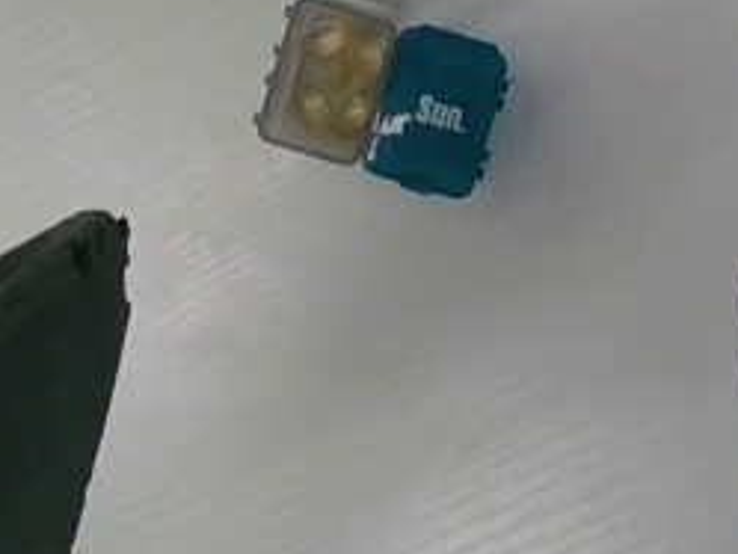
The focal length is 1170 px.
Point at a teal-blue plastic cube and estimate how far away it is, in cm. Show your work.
Location: (443, 90)
Opposite edges: (419, 190), (458, 35)
Size in pixels = √((458 - 419)² + (190 - 35)²) = 160 px
Physical size ≈ 4.0 cm
Depth = focal length × physical size / size in pixels = 1170 × 4.0 / 160 = 29.2 cm
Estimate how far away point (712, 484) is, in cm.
30.5
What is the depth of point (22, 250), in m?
0.132
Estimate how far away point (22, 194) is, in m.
0.306
